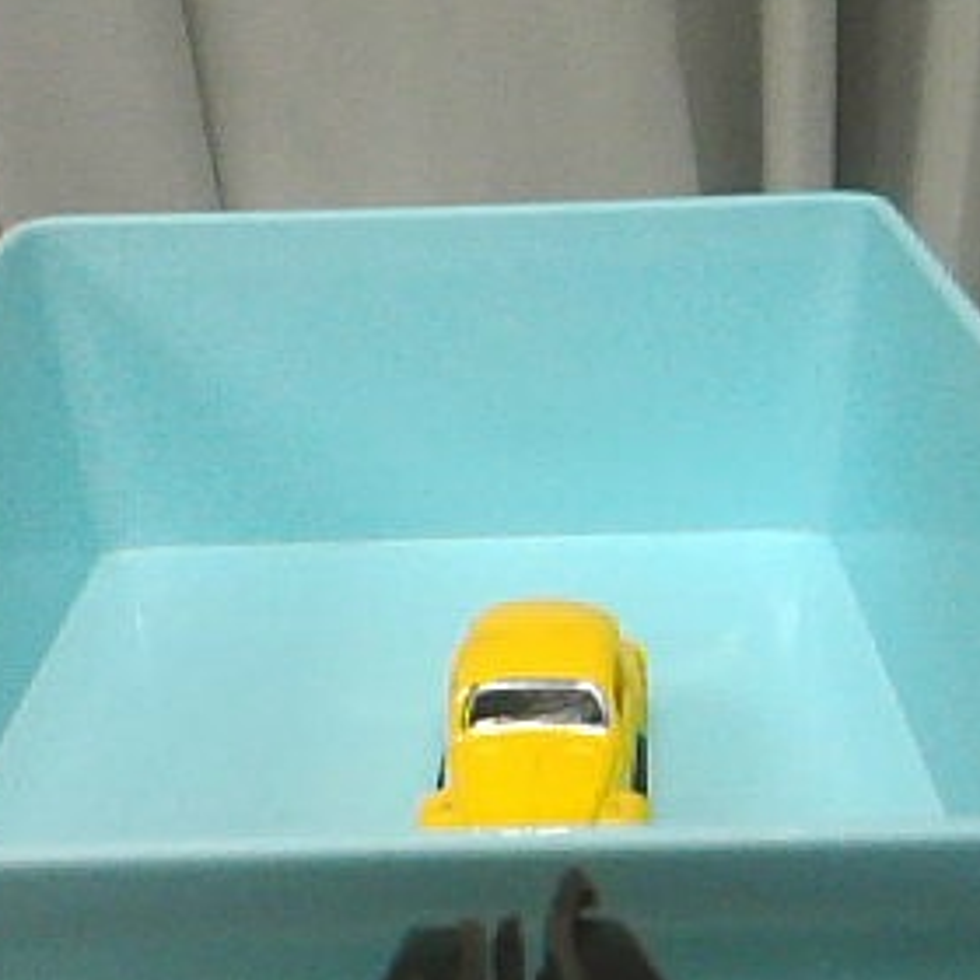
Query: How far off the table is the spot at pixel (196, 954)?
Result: 8.5 cm
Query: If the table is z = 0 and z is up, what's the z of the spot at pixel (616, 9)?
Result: 12.6 cm
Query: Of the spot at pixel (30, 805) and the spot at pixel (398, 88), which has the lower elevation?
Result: The spot at pixel (30, 805)
